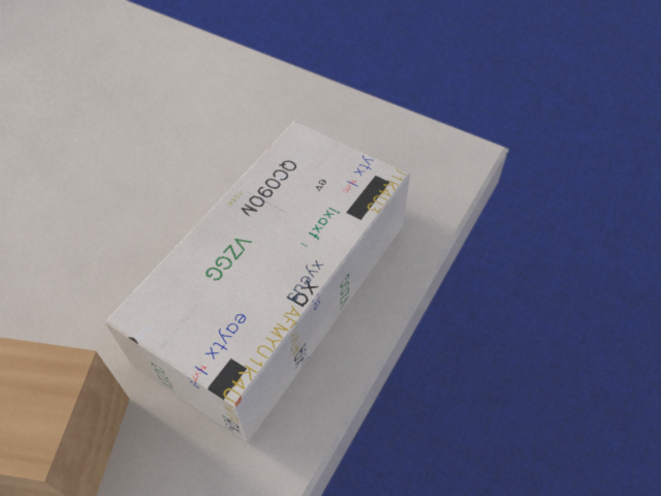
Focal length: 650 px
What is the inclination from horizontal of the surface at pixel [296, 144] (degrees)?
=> Approximately 0 deg.
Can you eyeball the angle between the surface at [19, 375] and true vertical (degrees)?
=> Approximately 90 deg.
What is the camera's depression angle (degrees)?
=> Approximately 56 deg.
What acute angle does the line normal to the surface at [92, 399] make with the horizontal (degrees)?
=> Approximately 0 deg.
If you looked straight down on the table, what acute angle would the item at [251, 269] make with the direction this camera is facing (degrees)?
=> Approximately 33 deg.
